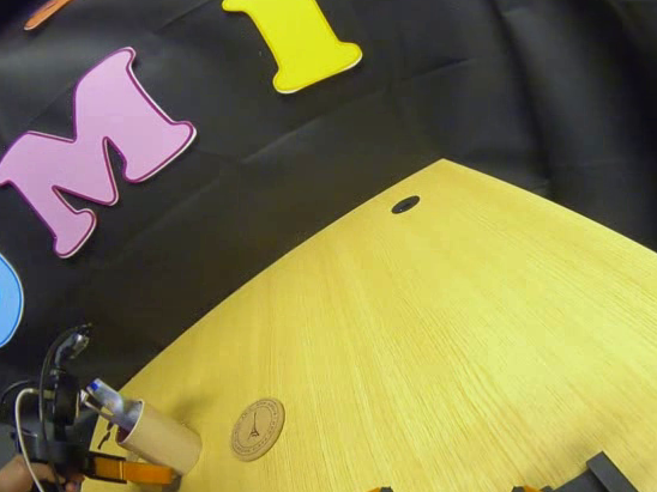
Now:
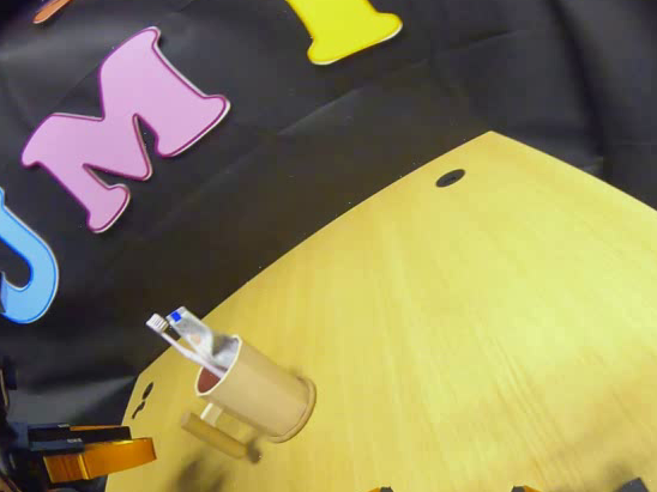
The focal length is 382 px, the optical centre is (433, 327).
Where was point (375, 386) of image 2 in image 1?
[345, 397]
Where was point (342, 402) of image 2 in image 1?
[313, 415]
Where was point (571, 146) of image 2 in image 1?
[519, 170]
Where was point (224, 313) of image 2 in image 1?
[190, 338]
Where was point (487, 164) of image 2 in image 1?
[440, 190]
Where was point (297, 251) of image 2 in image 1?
[258, 278]
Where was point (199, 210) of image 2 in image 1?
[164, 236]
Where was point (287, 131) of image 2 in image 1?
[250, 159]
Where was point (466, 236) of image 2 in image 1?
[423, 256]
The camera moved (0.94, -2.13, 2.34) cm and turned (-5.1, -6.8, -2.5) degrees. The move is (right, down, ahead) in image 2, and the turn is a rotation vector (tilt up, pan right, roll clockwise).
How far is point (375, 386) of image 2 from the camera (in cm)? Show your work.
Same point in image 1: (345, 397)
Lens distortion: too large to triangulate
Depth ~ 36.1 cm
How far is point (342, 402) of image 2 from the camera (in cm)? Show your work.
Same point in image 1: (313, 415)
Lens distortion: too large to triangulate
Depth ~ 37.0 cm
